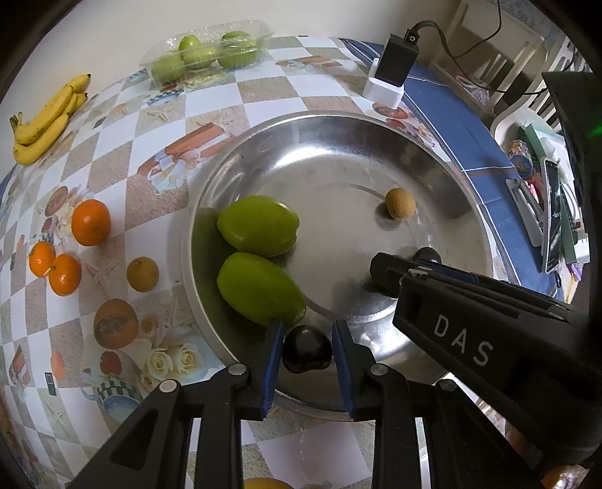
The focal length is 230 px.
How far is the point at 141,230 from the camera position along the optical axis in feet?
0.506

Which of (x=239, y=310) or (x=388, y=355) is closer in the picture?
(x=239, y=310)

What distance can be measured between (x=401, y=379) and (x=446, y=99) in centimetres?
46.1

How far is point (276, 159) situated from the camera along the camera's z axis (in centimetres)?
17.5

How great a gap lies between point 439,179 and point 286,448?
0.827ft

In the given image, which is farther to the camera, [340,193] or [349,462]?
[340,193]

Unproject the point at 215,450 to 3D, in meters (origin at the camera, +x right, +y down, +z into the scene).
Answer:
(-0.023, 0.048, 0.042)

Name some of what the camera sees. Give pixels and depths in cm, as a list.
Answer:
- steel bowl (339, 124): 17.4 cm
- dark plum (307, 354): 10.9 cm
- green mango (260, 288): 12.5 cm

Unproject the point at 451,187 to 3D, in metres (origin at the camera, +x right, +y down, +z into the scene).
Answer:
(0.132, -0.070, 0.171)

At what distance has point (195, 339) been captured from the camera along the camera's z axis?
5.46 inches

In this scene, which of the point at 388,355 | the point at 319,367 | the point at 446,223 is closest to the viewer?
the point at 319,367

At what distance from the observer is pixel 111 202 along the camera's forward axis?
0.156 meters

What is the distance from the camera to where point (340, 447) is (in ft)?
0.412

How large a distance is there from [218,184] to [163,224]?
0.196 ft

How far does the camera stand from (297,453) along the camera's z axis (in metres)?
0.122

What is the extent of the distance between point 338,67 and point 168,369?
421 millimetres

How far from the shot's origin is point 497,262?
18.7 centimetres

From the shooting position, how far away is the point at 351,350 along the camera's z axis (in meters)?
0.093
